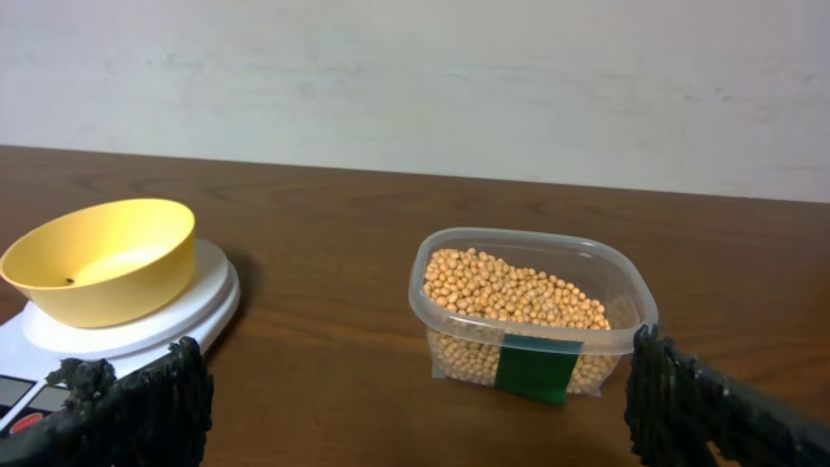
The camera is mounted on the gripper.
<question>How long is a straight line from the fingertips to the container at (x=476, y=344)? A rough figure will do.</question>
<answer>7 in.</answer>
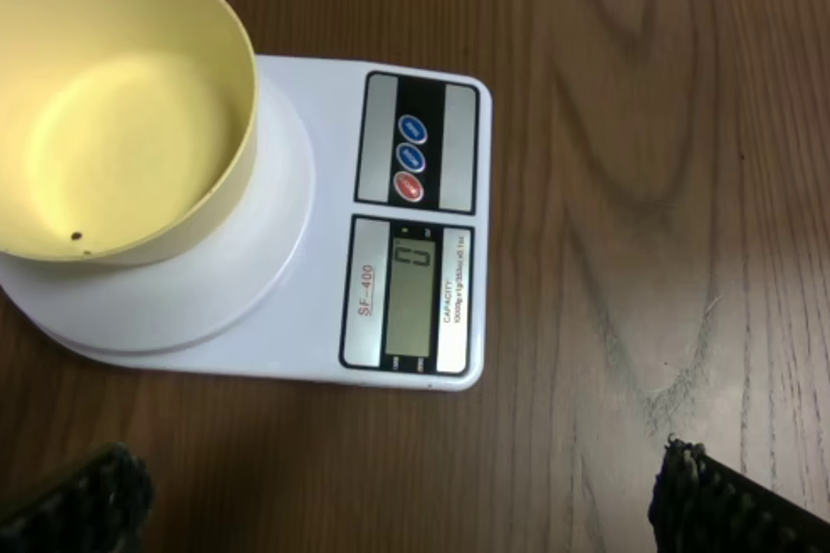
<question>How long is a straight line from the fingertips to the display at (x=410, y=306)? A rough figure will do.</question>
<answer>6 in.</answer>
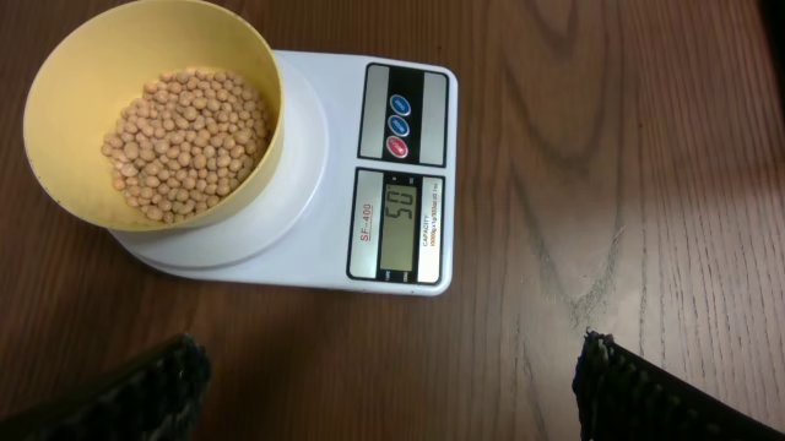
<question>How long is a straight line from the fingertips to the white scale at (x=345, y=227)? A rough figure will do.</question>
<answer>6 in.</answer>
